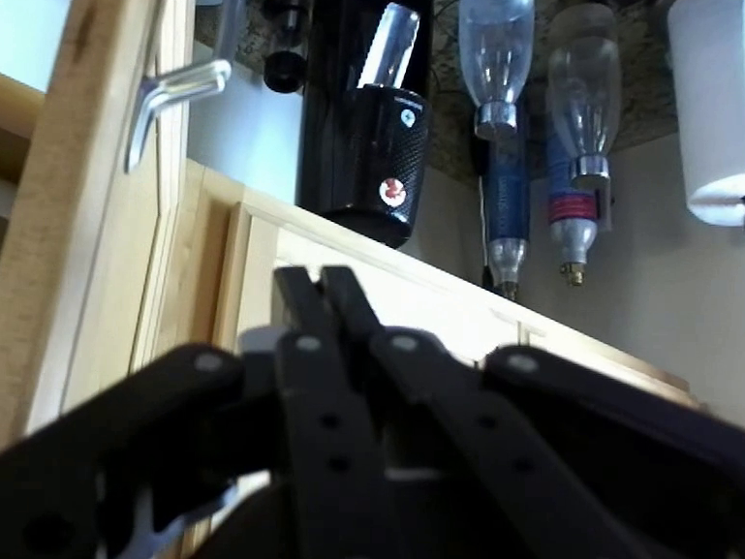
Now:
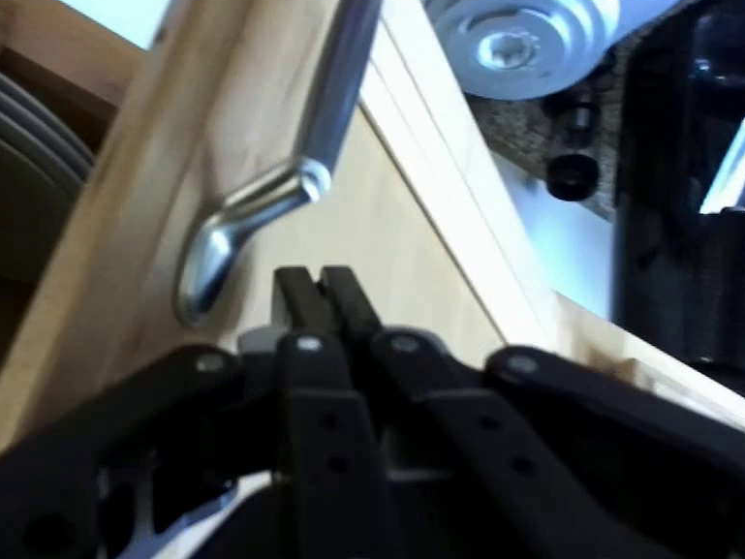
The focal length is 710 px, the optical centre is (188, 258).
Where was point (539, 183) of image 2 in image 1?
[261, 79]
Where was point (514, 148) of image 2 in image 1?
[239, 50]
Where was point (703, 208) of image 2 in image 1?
[354, 87]
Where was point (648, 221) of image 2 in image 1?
[322, 102]
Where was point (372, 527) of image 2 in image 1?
on the gripper
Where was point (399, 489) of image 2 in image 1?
on the gripper
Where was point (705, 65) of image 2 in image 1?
out of view
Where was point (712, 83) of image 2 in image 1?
out of view
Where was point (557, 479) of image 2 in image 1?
on the gripper
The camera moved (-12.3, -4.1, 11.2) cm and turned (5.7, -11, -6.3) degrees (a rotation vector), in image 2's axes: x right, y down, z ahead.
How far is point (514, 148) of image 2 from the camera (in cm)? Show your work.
Same point in image 1: (239, 50)
Lens distortion: small
Corrected for the turn = (239, 50) rotated by (-5.7, 11, 6.3) degrees = (396, 133)
Shift in x = 396 - 514 = -118 px
Pixels from centre = 396 - 188 = 208 px
Depth = (focal length * move right - pixels from centre * move ahead) / shift = (710 * (-12.3) - 208 * 11.2) / (-118) = (-8733 - 2329.6) / (-118) = -11062.6 / (-118) = 93.8 cm
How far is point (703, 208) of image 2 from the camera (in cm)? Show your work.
Same point in image 1: (354, 87)
Lens distortion: small
Corrected for the turn = (354, 87) rotated by (-5.7, 11, 6.3) degrees = (517, 179)
Shift in x = 517 - 703 = -186 px
Pixels from centre = 517 - 188 = 329 px
Depth = (focal length * move right - pixels from centre * move ahead) / shift = (710 * (-12.3) - 329 * 11.2) / (-186) = (-8733 - 3684.8) / (-186) = -12417.8 / (-186) = 66.8 cm
